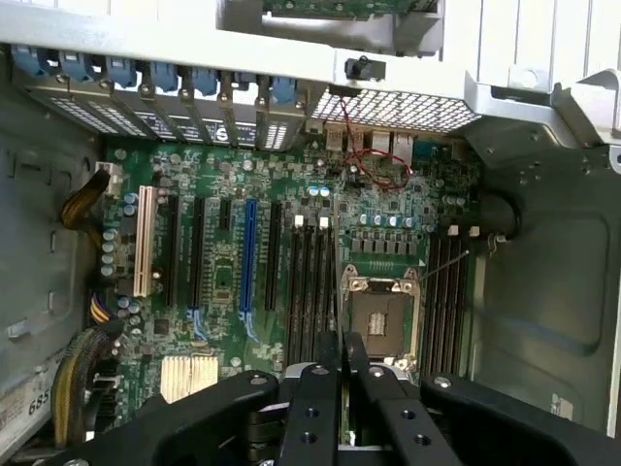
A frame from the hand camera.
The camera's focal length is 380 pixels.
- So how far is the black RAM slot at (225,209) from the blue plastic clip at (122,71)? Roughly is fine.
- Around 14 cm, point to point.
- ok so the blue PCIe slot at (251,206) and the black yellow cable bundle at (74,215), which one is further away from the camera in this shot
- The blue PCIe slot is further away.
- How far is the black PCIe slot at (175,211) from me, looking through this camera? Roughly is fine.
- Close to 30 cm.
